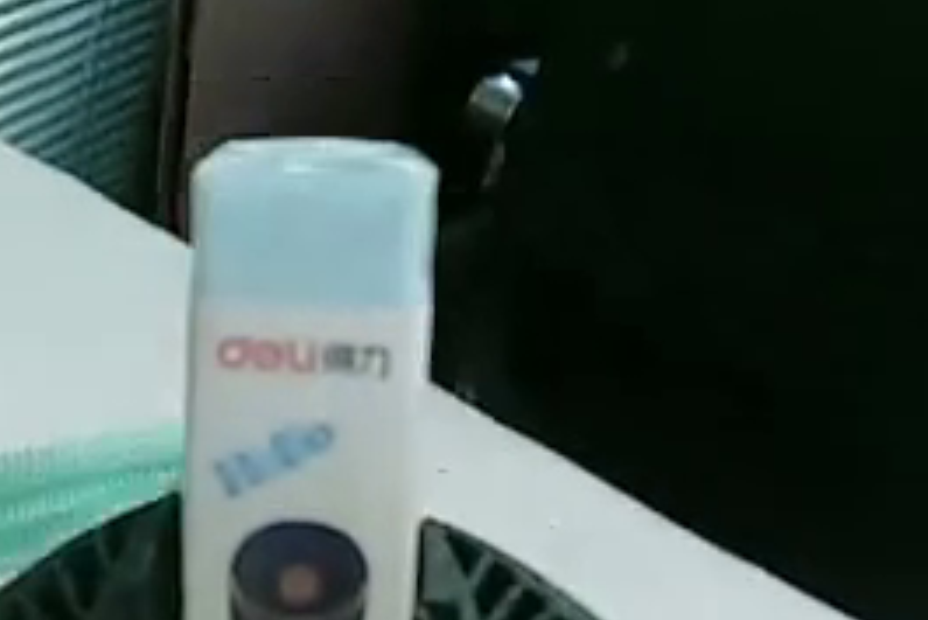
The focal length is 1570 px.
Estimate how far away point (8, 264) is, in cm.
57.1
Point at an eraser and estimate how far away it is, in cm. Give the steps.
Position in the image: (309, 380)
Edge pixels: (183, 563), (414, 569)
Size in the image = √((414 - 183)² + (569 - 563)²) = 231 px
Physical size ≈ 1.8 cm
Depth = focal length × physical size / size in the image = 1570 × 1.8 / 231 = 12.2 cm
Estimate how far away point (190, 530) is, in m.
0.123
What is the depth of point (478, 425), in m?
0.572
